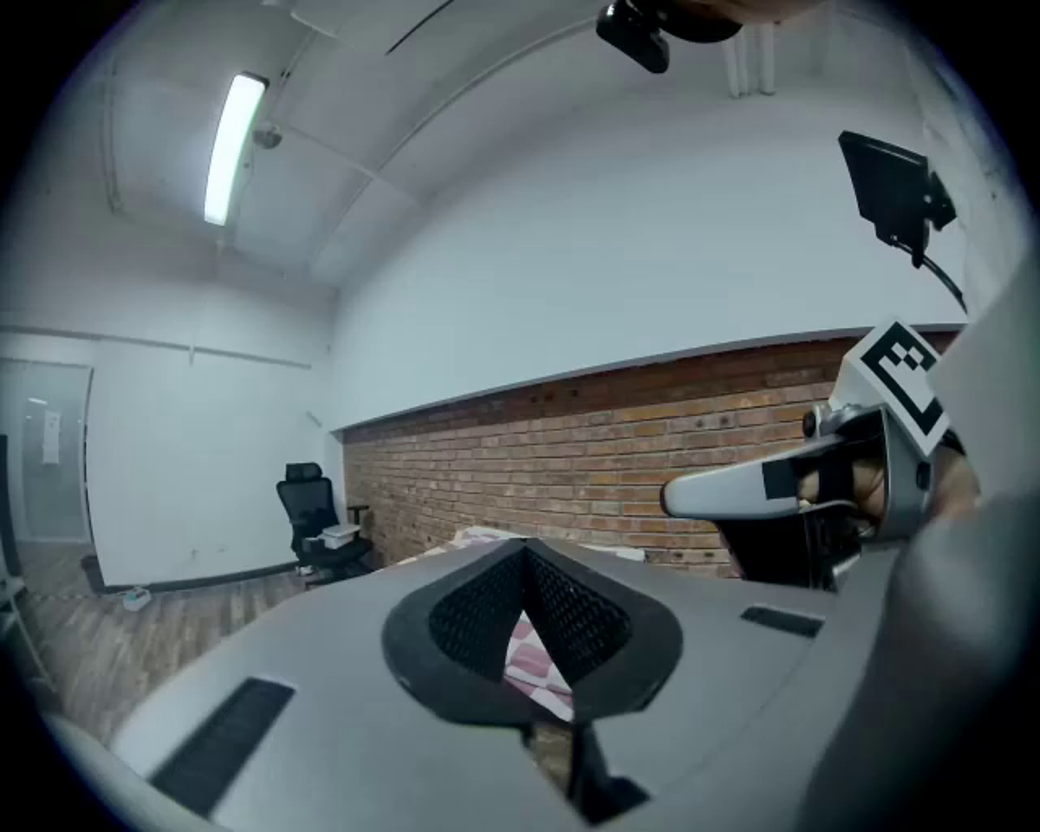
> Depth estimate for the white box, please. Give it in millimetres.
1562 millimeters
